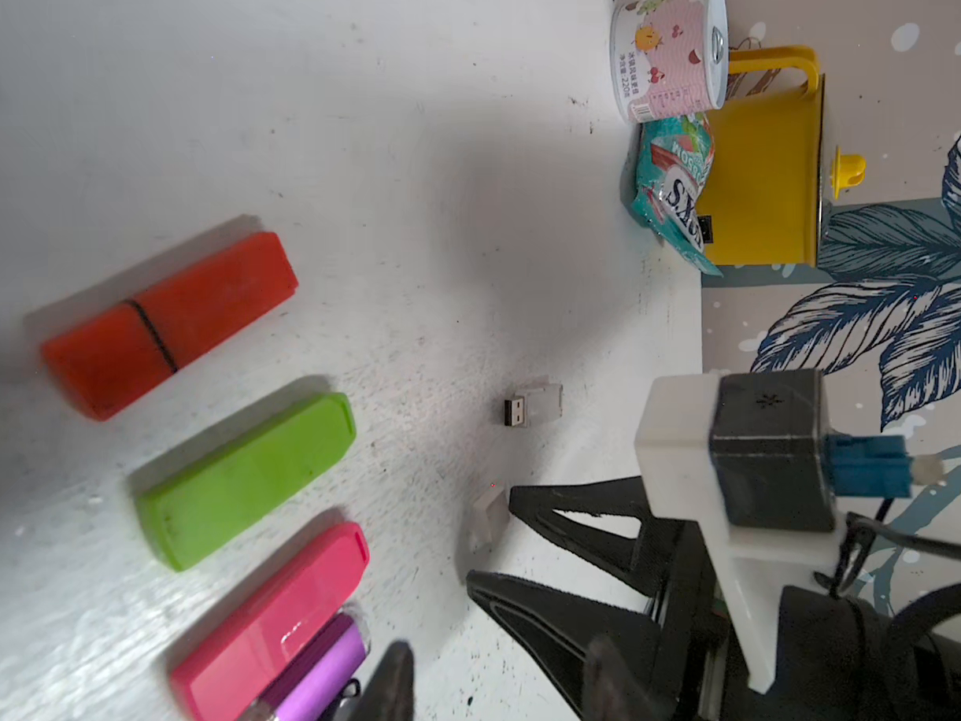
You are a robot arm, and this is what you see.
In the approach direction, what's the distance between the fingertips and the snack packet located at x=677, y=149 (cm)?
36.6cm
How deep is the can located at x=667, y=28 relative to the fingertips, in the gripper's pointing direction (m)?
0.328m
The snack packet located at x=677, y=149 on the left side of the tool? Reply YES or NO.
NO
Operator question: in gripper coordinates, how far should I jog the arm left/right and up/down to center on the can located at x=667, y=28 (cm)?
right by 10.8cm and up by 11.2cm
